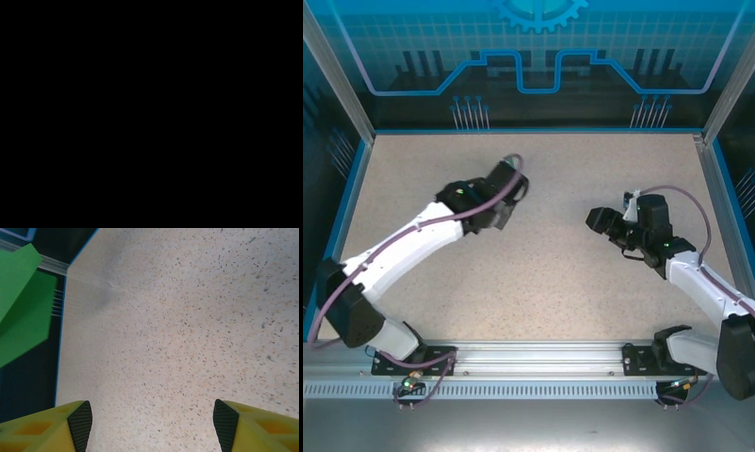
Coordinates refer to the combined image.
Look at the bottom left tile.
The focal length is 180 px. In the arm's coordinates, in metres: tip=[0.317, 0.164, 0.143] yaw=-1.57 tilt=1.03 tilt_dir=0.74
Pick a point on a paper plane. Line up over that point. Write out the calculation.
Paper plane: at (21, 307)
Where the gripper would land: (254, 396)
Offset right in the image ≈ -0.209 m
Offset up in the image ≈ 0.114 m
Image right, in the arm's axes = (cos(yaw), sin(yaw)) = (cos(-1.57), sin(-1.57)) = (0.001, -1.000)
Image up, in the arm's axes = (-sin(yaw), cos(yaw)) = (1.000, 0.001)
Move = offset right × image right + offset up × image up = -0.209 × (0.001, -1.000) + 0.114 × (1.000, 0.001) = (0.114, 0.209) m
Goal = tip + move = (0.317, 0.164) + (0.114, 0.209) = (0.431, 0.373) m
Length of the move = √(0.114² + 0.209²) = 0.238 m
Lined up before the move (within 0.02 m)? 0.238 ≥ 0.02, so no
